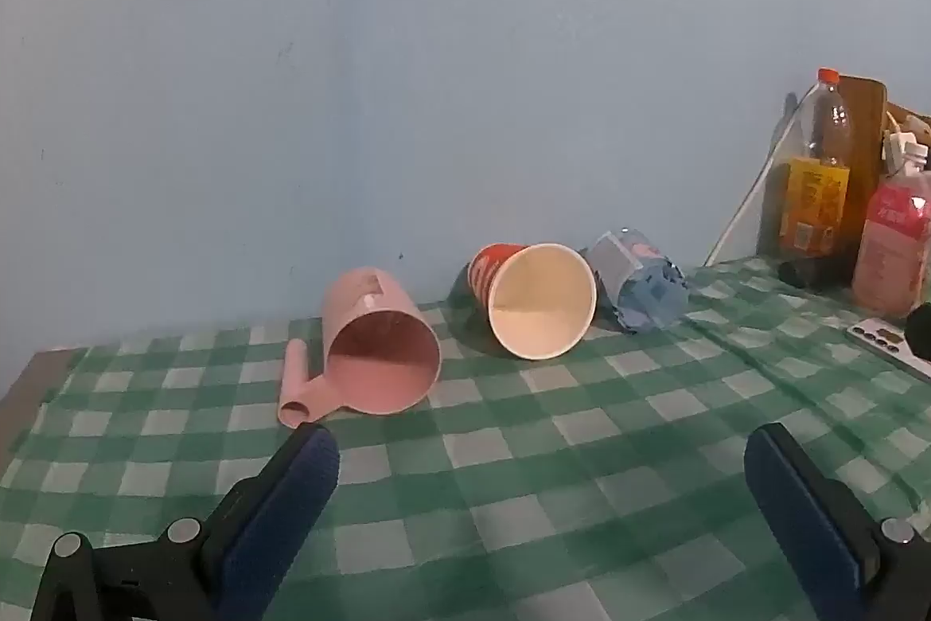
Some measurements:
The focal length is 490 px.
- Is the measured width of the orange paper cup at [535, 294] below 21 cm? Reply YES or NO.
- YES
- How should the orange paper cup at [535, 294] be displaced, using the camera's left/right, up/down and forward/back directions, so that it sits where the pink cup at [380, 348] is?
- Left 11.4 cm / down 3.9 cm / back 4.1 cm
